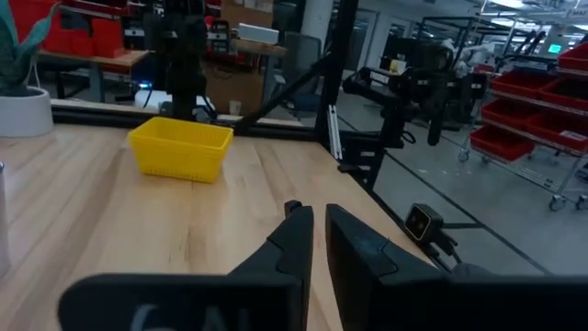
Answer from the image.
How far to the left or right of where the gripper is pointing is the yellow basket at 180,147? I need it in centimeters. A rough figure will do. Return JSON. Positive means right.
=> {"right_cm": -20}
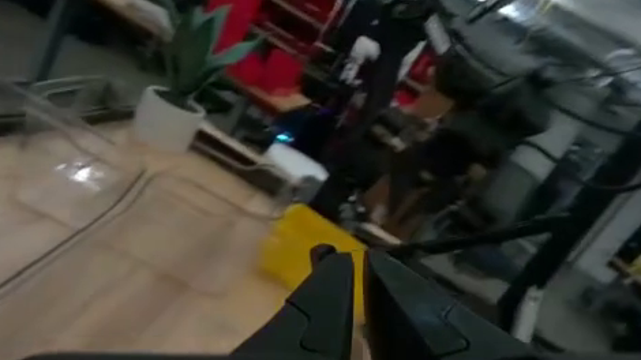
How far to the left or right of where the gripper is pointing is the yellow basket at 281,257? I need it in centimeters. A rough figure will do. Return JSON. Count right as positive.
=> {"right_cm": -6}
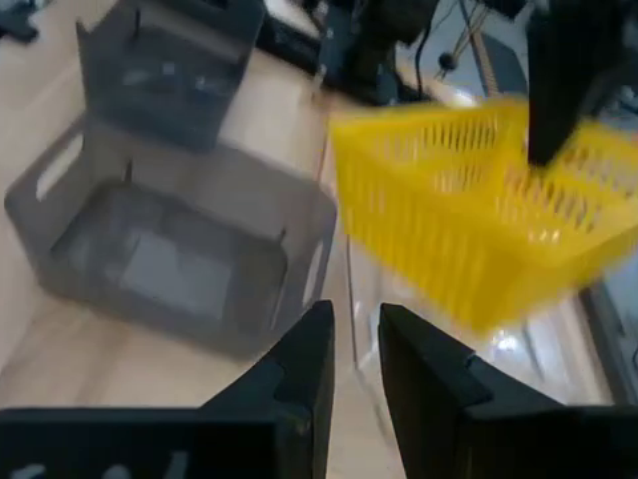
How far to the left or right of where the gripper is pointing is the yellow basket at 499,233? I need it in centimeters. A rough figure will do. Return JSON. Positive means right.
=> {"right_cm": 5}
